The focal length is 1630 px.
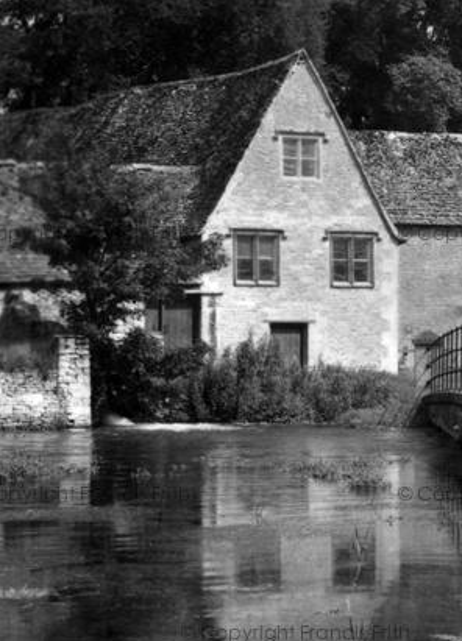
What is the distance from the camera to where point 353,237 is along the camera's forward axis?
44690 mm

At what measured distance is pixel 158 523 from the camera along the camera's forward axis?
2041 centimetres

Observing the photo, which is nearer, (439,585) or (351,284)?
(439,585)

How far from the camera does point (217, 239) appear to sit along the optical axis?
37962mm

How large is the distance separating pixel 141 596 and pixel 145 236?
67.0ft

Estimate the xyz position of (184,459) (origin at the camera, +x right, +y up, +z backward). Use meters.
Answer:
(-0.79, -2.38, -28.22)

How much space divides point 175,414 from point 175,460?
928cm

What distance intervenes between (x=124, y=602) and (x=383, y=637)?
2.63 meters

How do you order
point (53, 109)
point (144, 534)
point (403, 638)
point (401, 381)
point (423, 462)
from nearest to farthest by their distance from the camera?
point (403, 638) < point (144, 534) < point (423, 462) < point (401, 381) < point (53, 109)

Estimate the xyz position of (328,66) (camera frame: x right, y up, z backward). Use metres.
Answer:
(3.56, 9.30, -59.15)

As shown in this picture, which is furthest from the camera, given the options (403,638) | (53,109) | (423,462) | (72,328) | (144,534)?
(53,109)

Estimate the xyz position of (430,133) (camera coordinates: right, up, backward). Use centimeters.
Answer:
(674, 634, -5477)

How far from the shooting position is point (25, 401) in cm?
3426

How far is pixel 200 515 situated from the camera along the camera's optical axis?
2121 cm

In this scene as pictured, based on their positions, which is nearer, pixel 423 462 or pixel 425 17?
pixel 423 462

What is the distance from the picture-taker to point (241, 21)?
185 feet

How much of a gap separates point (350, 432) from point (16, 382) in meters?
7.04

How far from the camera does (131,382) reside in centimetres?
3661

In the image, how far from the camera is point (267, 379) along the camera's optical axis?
124 feet

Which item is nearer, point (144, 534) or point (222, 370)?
point (144, 534)

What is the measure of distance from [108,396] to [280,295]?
8.83 meters

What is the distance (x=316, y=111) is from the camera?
44234 mm

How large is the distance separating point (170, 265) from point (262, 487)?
39.8 feet
